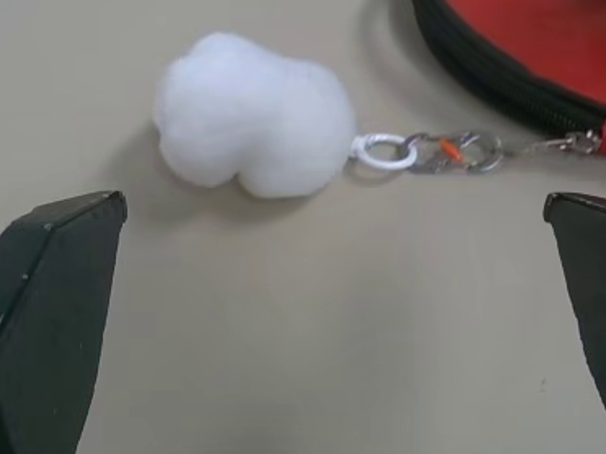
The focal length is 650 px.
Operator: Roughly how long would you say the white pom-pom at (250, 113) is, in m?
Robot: I'd say 0.06 meters.
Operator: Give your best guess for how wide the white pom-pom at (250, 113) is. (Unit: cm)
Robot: About 4 centimeters, judging by the image.
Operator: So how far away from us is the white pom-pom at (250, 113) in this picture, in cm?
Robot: About 18 centimeters.
